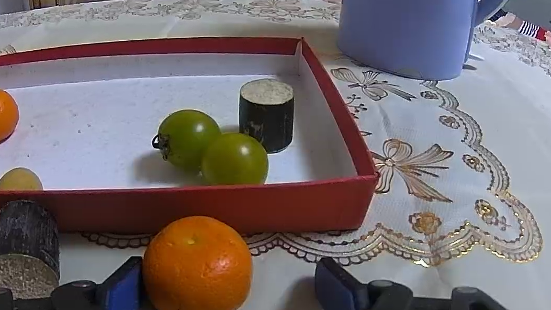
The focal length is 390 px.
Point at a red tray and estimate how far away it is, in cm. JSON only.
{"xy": [92, 104], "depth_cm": 29.1}
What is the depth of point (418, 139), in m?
0.254
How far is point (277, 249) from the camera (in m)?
0.179
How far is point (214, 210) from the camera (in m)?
0.170
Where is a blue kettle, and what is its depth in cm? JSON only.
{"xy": [413, 10], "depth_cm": 32.2}
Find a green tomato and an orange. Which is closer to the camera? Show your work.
Green tomato: at (235, 158), depth ≈ 18.7 cm
Orange: at (197, 263), depth ≈ 11.9 cm
Comparison: 11.9 < 18.7
Closer: orange
